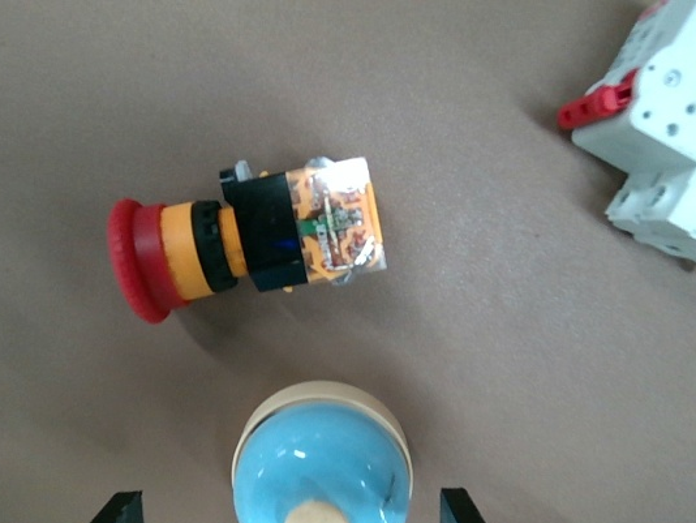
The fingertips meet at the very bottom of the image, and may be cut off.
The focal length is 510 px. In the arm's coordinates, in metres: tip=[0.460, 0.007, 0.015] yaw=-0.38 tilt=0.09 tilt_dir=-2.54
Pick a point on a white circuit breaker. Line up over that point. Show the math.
White circuit breaker: at (673, 157)
Going straight down, the gripper lands at: (291, 498)
Error right in the picture: about 0.104 m
Error up in the picture: about 0.105 m
Picture right, in the arm's axes = (cos(yaw), sin(yaw)) = (cos(-0.38), sin(-0.38)) = (0.929, -0.371)
Picture up, in the arm's axes = (-sin(yaw), cos(yaw)) = (0.371, 0.929)
Move = error right * picture right + error up * picture up = 0.104 * (0.929, -0.371) + 0.105 * (0.371, 0.929) = (0.136, 0.059) m
New position = tip + move = (0.460, 0.007) + (0.136, 0.059) = (0.596, 0.066) m
Length of the move = sqrt(0.136^2 + 0.059^2) = 0.148 m
Lined up before the move (within 0.02 m)? 0.148 >= 0.02, so no
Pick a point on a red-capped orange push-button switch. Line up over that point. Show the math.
Red-capped orange push-button switch: at (250, 239)
Going straight down, the gripper lands at: (291, 498)
Error right in the picture: about -0.009 m
Error up in the picture: about 0.084 m
Picture right, in the arm's axes = (cos(yaw), sin(yaw)) = (cos(-0.38), sin(-0.38)) = (0.929, -0.371)
Picture up, in the arm's axes = (-sin(yaw), cos(yaw)) = (0.371, 0.929)
Move = error right * picture right + error up * picture up = -0.009 * (0.929, -0.371) + 0.084 * (0.371, 0.929) = (0.023, 0.081) m
New position = tip + move = (0.460, 0.007) + (0.023, 0.081) = (0.483, 0.088) m
Length of the move = sqrt(0.023^2 + 0.081^2) = 0.084 m
Lined up before the move (within 0.02 m)? 0.084 >= 0.02, so no
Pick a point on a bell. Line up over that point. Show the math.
Bell: at (319, 485)
Going straight down, the gripper lands at: (291, 498)
Error right in the picture: about 0.009 m
Error up in the picture: about 0.011 m
Picture right, in the arm's axes = (cos(yaw), sin(yaw)) = (cos(-0.38), sin(-0.38)) = (0.929, -0.371)
Picture up, in the arm's axes = (-sin(yaw), cos(yaw)) = (0.371, 0.929)
Move = error right * picture right + error up * picture up = 0.009 * (0.929, -0.371) + 0.011 * (0.371, 0.929) = (0.012, 0.007) m
New position = tip + move = (0.460, 0.007) + (0.012, 0.007) = (0.472, 0.014) m
Length of the move = sqrt(0.012^2 + 0.007^2) = 0.014 m
Lined up before the move (within 0.02 m)? 0.014 < 0.02, so yes
